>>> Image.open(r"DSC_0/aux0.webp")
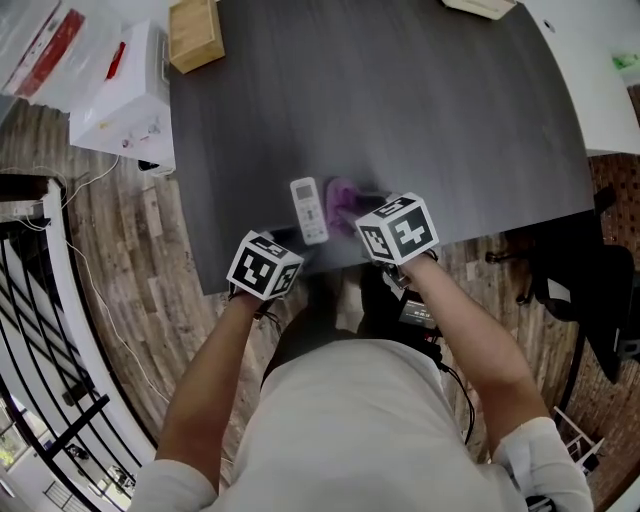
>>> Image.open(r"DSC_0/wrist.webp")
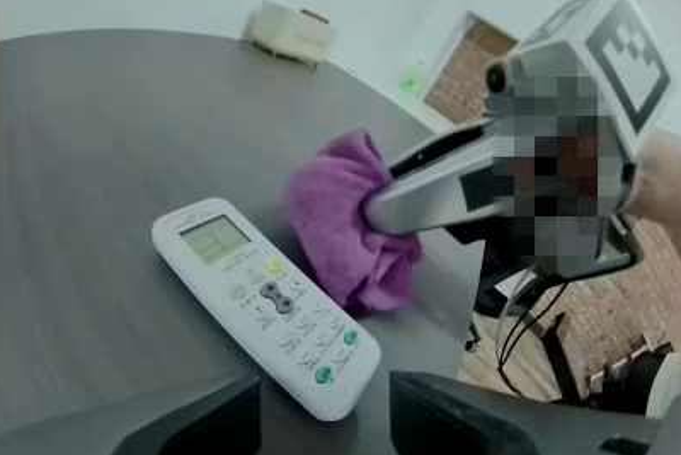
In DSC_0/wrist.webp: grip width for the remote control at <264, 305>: 46 mm
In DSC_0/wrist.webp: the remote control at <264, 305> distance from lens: 111 mm
